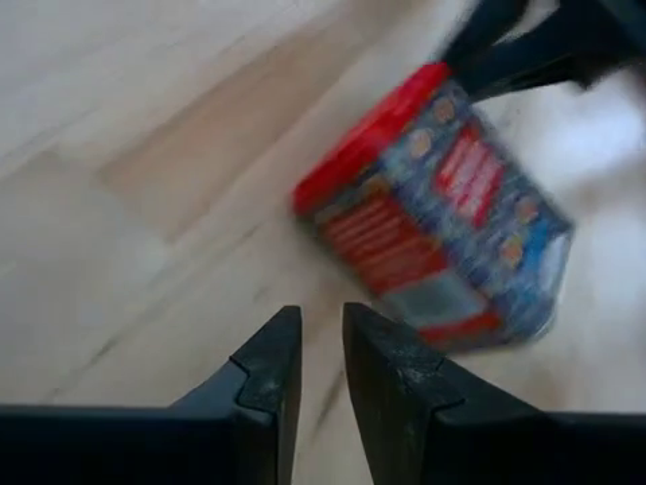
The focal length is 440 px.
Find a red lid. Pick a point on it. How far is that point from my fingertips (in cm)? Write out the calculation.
Where the fingertips would meet: at (317, 323), depth ≈ 11.0 cm
Red lid: at (377, 130), depth ≈ 12.6 cm
Ahead = object depth - fingertip depth = 12.6 - 11.0 = 1.6 cm
Right of the fingertips ≈ 1.9 cm
Down from the fingertips ≈ -5.3 cm
Total distance = √(ahead² + right² + down²) = √(1.6² + 1.9² + (-5.3)²) = 5.9 cm
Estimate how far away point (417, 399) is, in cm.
6.1
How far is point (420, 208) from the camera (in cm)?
12.4
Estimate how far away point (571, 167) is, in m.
0.290
